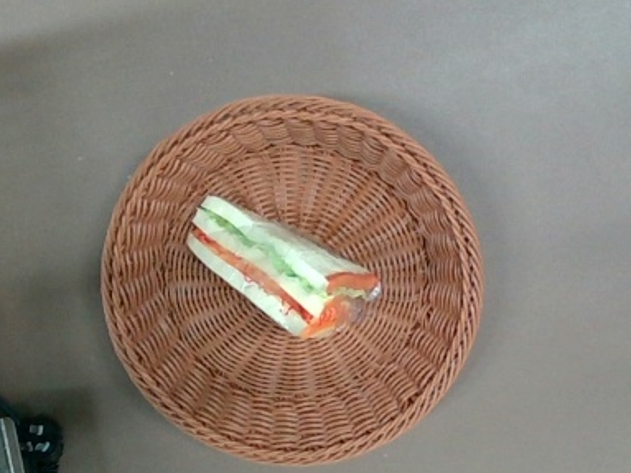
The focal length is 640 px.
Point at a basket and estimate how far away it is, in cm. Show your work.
Location: (320, 165)
Edges: (102, 280), (481, 280)
Size in pixels = 481 - 102 = 379 px
Actual size ~ 28.8 cm
Depth = focal length * actual size / size in pixels = 640 * 28.8 / 379 = 48.6 cm
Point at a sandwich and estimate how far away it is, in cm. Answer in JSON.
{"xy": [312, 292], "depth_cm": 43.0}
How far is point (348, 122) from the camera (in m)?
0.469
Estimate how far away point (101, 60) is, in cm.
50.3
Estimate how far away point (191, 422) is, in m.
0.504
